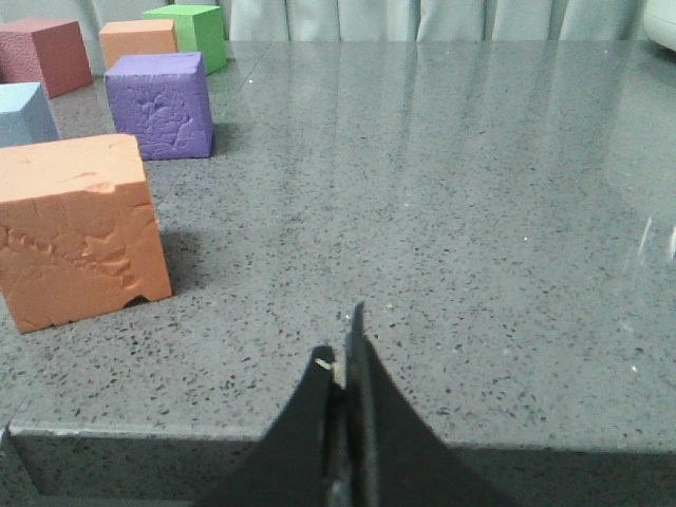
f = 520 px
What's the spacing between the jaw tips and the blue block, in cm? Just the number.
26.4
